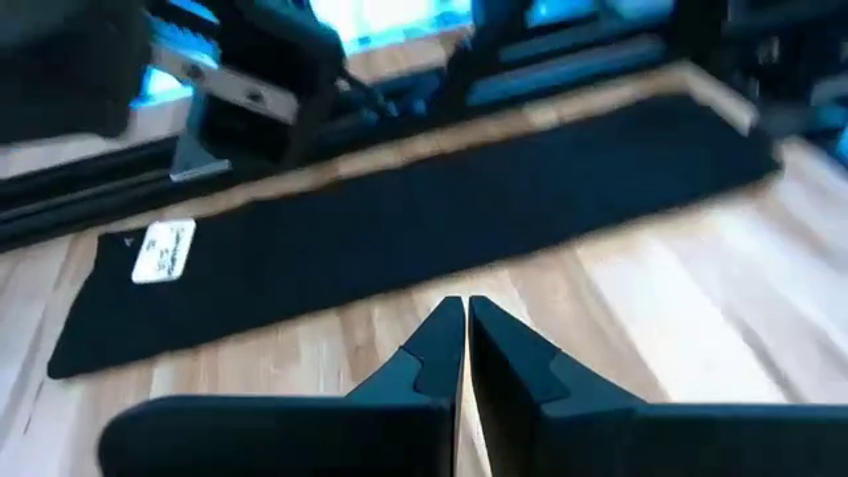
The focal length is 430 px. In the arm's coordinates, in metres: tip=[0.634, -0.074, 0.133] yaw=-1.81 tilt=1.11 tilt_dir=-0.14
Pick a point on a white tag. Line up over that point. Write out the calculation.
White tag: pixel (163, 253)
Spot straight below the gripper: (498, 456)
Error right in the picture ≈ -0.222 m
Error up in the picture ≈ 0.143 m
Picture right, in the arm's axes = (cos(yaw), sin(yaw)) = (cos(-1.81), sin(-1.81)) = (-0.237, -0.972)
Picture up, in the arm's axes = (-sin(yaw), cos(yaw)) = (0.972, -0.237)
Move = error right × picture right + error up × picture up = -0.222 × (-0.237, -0.972) + 0.143 × (0.972, -0.237) = (0.192, 0.182) m
Goal = tip + move = (0.634, -0.074) + (0.192, 0.182) = (0.826, 0.108) m
Length of the move = √(0.192² + 0.182²) = 0.265 m
Lined up to begin with (within 0.02 m)? 0.265 ≥ 0.02, so no
